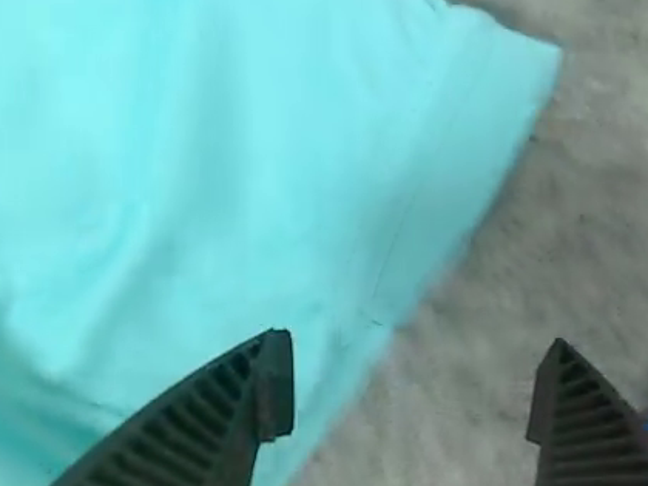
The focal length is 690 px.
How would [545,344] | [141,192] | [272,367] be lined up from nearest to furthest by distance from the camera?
1. [272,367]
2. [141,192]
3. [545,344]

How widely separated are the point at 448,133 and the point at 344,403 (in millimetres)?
85

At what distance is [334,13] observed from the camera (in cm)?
18.6

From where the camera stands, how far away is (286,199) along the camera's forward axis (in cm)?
19.4

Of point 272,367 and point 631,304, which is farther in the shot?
point 631,304

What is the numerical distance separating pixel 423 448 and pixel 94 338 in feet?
0.33

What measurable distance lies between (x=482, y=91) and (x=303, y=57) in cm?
5.1

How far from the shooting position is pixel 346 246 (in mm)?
199

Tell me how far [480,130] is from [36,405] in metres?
0.15

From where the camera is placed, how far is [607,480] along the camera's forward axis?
0.09 metres

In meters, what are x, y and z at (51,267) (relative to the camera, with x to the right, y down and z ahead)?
(-0.073, 0.007, 0.189)

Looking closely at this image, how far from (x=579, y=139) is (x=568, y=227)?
2.6 cm

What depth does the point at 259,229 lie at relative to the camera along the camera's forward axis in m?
0.20

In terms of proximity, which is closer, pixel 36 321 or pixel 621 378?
pixel 36 321

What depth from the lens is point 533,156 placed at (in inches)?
7.90

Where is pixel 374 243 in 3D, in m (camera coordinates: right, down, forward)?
(0.014, 0.000, 0.200)

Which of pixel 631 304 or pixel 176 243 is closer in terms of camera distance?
pixel 176 243

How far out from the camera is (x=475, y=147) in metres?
0.20

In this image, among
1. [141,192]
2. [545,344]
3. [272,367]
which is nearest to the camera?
[272,367]

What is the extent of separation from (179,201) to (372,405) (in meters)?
0.08

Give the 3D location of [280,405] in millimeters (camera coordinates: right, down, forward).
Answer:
(-8, 29, 124)

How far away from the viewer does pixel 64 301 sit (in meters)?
0.19

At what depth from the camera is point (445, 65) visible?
192 mm
